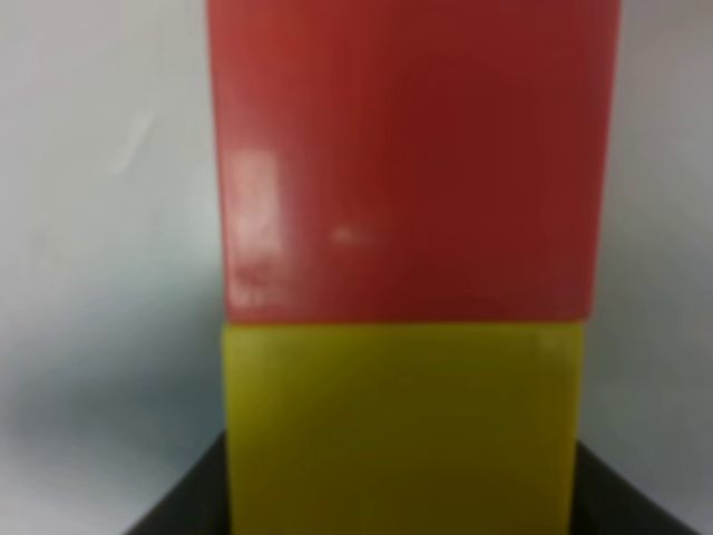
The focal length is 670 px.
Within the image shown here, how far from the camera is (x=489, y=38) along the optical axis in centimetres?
7.6

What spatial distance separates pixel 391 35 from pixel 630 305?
0.058 meters

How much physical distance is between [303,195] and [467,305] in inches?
0.96

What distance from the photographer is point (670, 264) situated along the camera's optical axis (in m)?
0.103

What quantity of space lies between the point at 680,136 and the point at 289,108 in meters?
0.058

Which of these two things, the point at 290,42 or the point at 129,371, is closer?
the point at 290,42

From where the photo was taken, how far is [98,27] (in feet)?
0.321

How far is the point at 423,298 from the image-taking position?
0.083m

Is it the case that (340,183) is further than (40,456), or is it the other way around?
(40,456)

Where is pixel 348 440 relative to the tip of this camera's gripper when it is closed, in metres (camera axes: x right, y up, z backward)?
(-0.005, 0.009, 0.033)

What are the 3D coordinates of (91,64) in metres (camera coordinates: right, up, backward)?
(-0.038, 0.030, -0.100)

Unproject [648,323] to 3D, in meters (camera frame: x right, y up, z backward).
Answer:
(0.046, -0.008, -0.105)

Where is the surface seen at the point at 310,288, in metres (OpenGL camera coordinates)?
(-0.005, -0.002, -0.084)

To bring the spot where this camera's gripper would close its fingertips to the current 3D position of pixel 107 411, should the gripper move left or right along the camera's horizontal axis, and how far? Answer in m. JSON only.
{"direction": "left", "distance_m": 0.046}

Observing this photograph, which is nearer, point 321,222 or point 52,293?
point 321,222

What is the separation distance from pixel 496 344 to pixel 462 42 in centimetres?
3.6

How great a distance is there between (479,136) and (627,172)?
34 millimetres

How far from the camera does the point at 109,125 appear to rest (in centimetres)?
10.2

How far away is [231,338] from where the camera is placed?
86mm

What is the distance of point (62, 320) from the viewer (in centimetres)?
11.0

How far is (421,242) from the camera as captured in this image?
0.082 meters

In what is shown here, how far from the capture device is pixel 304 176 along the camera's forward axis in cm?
8.1

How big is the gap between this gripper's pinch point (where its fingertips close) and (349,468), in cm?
3.4

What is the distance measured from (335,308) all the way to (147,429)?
0.163 ft
